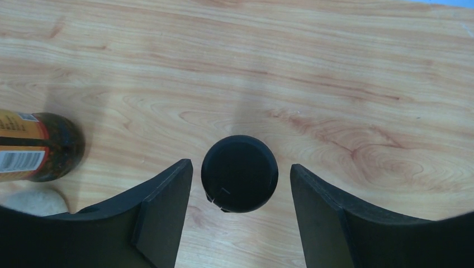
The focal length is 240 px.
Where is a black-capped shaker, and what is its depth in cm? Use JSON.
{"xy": [239, 181], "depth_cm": 12.4}
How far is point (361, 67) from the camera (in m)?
0.225
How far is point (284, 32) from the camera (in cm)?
23.5
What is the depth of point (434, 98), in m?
0.217
